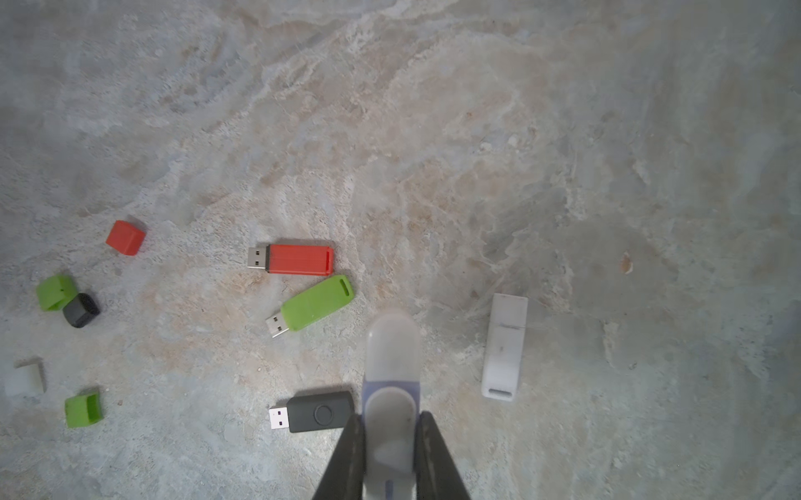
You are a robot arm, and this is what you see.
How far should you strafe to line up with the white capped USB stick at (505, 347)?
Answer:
Right 3 inches.
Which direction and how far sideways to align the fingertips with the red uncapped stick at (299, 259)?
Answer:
Left 2 inches.
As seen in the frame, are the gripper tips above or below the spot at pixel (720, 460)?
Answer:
Above.
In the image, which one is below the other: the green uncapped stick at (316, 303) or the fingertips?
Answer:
The fingertips.
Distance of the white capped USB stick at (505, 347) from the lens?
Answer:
Approx. 6 inches.
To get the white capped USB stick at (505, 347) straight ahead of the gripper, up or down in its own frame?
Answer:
Down.
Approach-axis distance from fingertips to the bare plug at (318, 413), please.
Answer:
Approx. 2 inches.
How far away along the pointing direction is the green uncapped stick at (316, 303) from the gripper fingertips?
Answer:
Approx. 3 inches.
